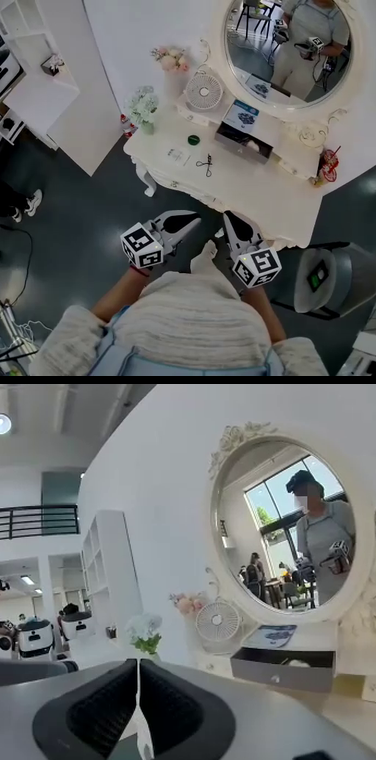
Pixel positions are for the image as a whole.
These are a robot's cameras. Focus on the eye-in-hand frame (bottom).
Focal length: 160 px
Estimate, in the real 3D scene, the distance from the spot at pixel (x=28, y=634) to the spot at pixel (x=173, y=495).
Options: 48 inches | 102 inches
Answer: 102 inches
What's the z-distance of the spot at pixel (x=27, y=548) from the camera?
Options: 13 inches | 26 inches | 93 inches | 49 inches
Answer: 93 inches
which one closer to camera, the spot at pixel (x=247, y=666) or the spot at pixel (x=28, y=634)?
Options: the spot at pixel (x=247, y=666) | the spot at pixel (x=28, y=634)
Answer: the spot at pixel (x=247, y=666)
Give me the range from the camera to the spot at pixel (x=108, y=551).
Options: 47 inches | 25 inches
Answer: 47 inches
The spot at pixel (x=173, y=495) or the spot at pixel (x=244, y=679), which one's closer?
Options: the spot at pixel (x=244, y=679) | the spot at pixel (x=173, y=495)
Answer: the spot at pixel (x=244, y=679)
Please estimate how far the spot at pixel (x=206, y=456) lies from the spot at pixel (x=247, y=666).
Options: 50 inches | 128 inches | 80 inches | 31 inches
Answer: 31 inches
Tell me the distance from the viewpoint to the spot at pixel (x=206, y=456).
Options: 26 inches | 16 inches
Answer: 26 inches
